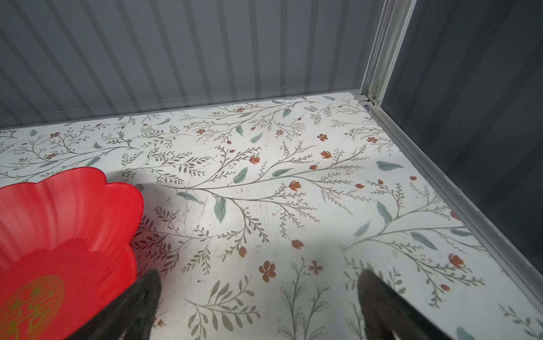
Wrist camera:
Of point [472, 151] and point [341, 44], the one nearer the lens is point [472, 151].
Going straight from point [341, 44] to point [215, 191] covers 374 mm.
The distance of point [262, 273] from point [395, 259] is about 127 mm.
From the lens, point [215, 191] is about 256 mm away.
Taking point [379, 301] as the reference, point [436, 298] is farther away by 89 mm.
